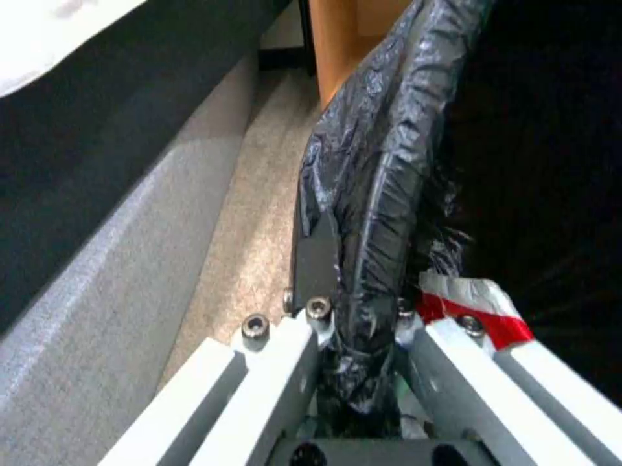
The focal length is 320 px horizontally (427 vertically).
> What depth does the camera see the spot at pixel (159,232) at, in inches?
The camera is 16.0 inches from the spot at pixel (159,232).
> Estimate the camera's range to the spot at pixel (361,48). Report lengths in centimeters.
Looks like 80.6 centimeters.
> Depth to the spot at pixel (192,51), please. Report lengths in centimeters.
Depth: 41.8 centimeters.
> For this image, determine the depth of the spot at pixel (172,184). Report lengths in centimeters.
The camera is 43.4 centimeters from the spot at pixel (172,184).
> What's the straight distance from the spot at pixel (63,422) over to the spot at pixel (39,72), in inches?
Around 8.6 inches.
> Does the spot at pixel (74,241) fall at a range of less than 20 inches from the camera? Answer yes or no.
yes
